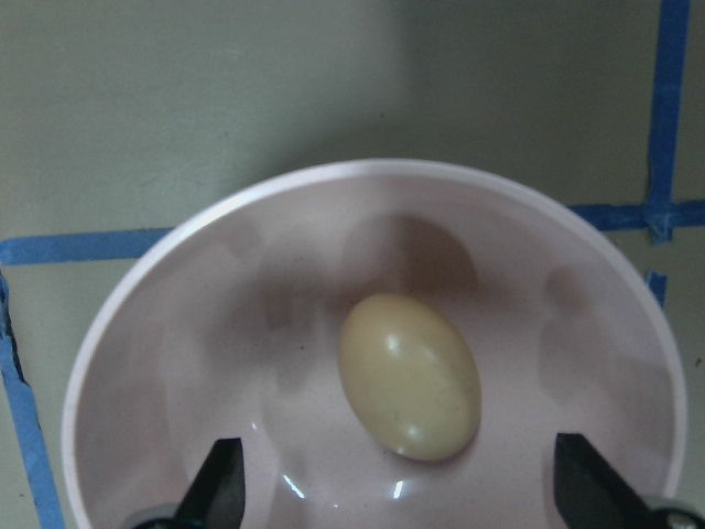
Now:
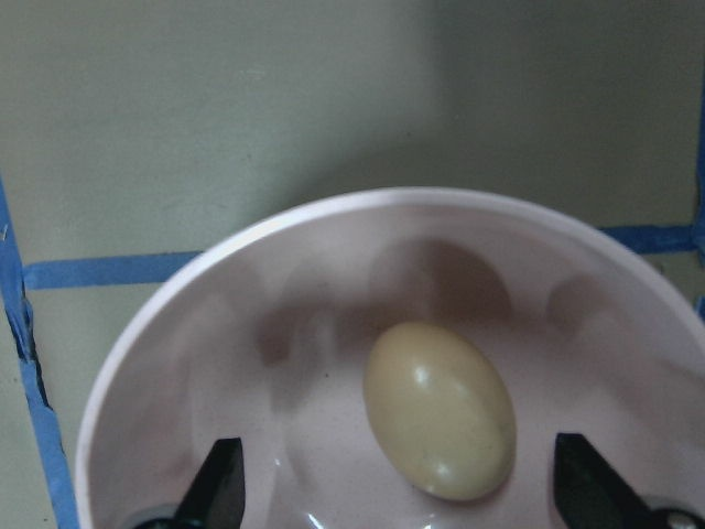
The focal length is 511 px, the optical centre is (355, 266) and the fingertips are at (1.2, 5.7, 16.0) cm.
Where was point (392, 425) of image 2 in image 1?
[366, 391]
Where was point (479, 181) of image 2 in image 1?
[448, 160]
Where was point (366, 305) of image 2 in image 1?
[340, 280]
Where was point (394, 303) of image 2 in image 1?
[368, 278]
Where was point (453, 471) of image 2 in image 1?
[422, 432]
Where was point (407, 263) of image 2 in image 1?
[380, 238]
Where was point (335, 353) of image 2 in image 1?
[312, 326]
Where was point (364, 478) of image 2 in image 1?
[338, 445]
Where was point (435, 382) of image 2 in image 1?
[406, 349]
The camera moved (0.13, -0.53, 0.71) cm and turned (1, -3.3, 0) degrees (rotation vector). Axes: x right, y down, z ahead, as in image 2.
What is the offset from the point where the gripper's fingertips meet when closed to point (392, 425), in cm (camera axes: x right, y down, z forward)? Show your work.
In image 1: (366, 391)
Lens distortion: small
With the camera's turn undone = (366, 391) rotated by (-1, 3.3, 0) degrees = (396, 401)
Shift in y = 401 − 425 = -24 px
Pixels from centre = 401 − 266 = 135 px
Depth = (focal length × move down − pixels from centre × move ahead) ÷ shift = (511 × (-0.53) − 135 × 0.71) ÷ (-24) = (-270.83 − 95.85) ÷ (-24) = -366.68 ÷ (-24) = 15.3 cm
Right of the camera = (x − centre x) × depth ÷ focal length = (392 − 355) × 15.3 ÷ 511 = 1.1 cm
Down from the camera = (y − centre y) × depth ÷ focal length = (425 − 266) × 15.3 ÷ 511 = 4.8 cm
From the fingertips = (right, down, depth) − fingertips = (1.1, 4.8, 15.3) − (1.2, 5.7, 16.0) = (-0.1, -0.9, -0.7) cm
Between the fingers? maybe
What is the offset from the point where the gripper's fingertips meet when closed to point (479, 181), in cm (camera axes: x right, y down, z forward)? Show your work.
In image 1: (448, 160)
Lens distortion: small
With the camera's turn undone = (448, 160) rotated by (-1, 3.3, 0) degrees = (478, 168)
Shift in y = 168 − 181 = -13 px
Pixels from centre = 168 − 266 = -98 px
Depth = (focal length × move down − pixels from centre × move ahead) ÷ shift = (511 × (-0.53) − (-98) × 0.71) ÷ (-13) = (-270.83 − (-69.58)) ÷ (-13) = -201.25 ÷ (-13) = 15.5 cm
Right of the camera = (x − centre x) × depth ÷ focal length = (479 − 355) × 15.5 ÷ 511 = 3.8 cm
Down from the camera = (y − centre y) × depth ÷ focal length = (181 − 266) × 15.5 ÷ 511 = -2.6 cm
From the fingertips = (right, down, depth) − fingertips = (3.8, -2.6, 15.5) − (1.2, 5.7, 16.0) = (2.6, -8.3, -0.5) cm
Between the fingers? no
